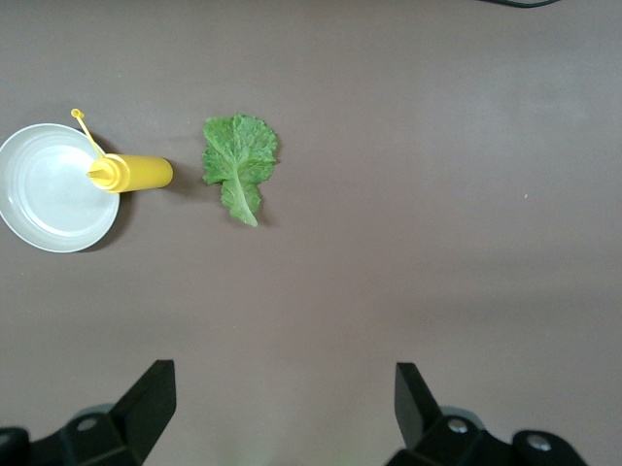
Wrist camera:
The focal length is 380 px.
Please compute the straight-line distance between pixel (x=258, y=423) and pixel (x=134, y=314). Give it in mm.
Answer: ~285 millimeters.
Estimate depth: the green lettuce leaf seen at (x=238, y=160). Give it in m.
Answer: ~0.56 meters.
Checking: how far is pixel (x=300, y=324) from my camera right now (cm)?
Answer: ~62 centimeters.
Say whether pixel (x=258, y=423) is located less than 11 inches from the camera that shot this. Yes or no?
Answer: No.
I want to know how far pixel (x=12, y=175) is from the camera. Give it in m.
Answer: ~0.58 meters.
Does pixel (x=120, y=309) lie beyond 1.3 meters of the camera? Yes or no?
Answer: No.
